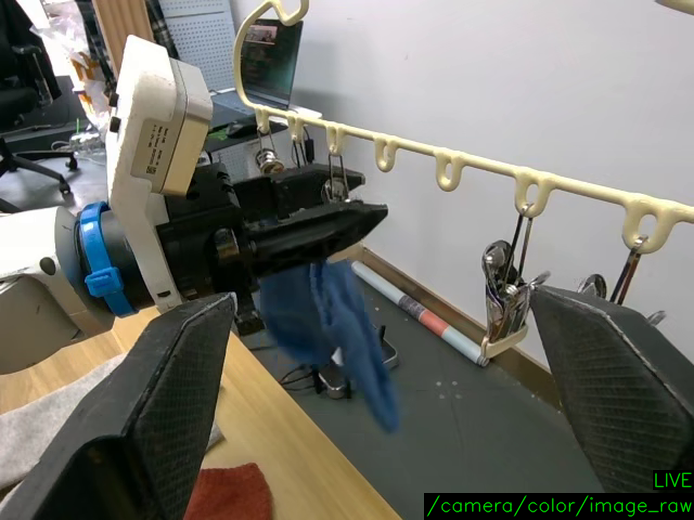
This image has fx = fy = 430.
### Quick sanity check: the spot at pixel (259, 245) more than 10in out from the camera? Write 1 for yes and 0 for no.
0

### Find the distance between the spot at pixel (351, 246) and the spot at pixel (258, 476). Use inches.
8.2in.

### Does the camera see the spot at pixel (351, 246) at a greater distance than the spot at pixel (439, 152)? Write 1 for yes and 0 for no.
1

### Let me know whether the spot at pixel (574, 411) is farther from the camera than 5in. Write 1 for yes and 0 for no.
0

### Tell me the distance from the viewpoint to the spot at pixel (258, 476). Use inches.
12.3in.

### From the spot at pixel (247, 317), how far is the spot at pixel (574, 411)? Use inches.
5.5in.

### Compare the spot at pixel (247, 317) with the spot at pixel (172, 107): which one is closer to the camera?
The spot at pixel (172, 107).

